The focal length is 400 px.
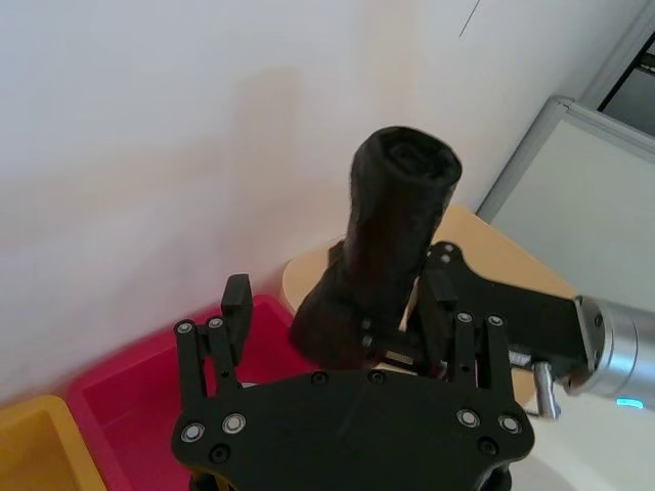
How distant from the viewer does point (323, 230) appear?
432 mm

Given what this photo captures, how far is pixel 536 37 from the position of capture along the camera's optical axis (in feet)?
1.612

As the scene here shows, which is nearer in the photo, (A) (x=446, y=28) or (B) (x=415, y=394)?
(B) (x=415, y=394)

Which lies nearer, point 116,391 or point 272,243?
point 116,391

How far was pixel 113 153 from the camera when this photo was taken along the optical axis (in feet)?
0.688

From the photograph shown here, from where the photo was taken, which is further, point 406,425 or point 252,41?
point 252,41

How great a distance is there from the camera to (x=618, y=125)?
66.5 cm

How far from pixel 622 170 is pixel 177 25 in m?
0.752

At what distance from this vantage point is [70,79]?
0.174 m

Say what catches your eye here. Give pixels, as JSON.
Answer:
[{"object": "garbage bag", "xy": [394, 235]}]

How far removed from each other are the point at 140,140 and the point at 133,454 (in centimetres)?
25.0

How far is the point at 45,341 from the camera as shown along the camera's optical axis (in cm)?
25.8

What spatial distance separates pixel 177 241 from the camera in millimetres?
283

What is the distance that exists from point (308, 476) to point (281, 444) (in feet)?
0.033

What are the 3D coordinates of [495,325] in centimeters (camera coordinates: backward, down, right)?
(-14.6, 2.9, 6.2)

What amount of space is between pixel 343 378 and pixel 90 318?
0.746ft

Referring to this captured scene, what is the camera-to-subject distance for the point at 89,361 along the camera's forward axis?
11.72 inches

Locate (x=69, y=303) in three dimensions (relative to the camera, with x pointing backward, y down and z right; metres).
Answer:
(-0.251, 0.035, -0.162)
